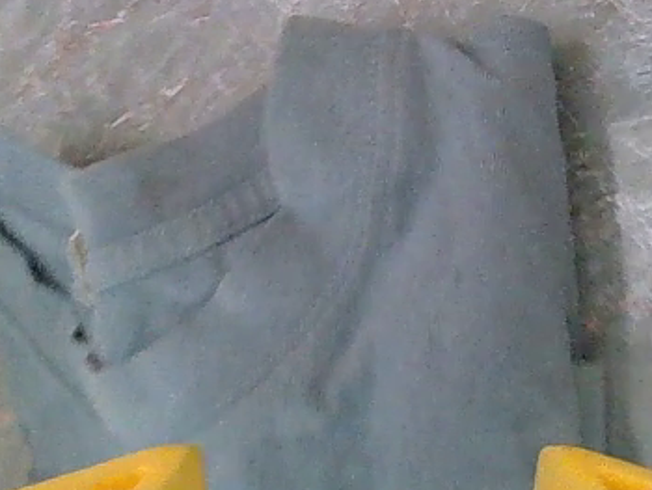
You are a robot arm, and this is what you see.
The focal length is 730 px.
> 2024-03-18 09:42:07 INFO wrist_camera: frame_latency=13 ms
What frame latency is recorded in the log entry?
The recorded frame latency is 13 ms.
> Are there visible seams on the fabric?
Yes, there are.
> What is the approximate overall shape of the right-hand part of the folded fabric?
Roughly rectangular.
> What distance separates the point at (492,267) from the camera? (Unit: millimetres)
around 151 millimetres
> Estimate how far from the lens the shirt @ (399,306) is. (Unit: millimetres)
around 163 millimetres
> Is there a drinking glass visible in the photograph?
No, there is not.
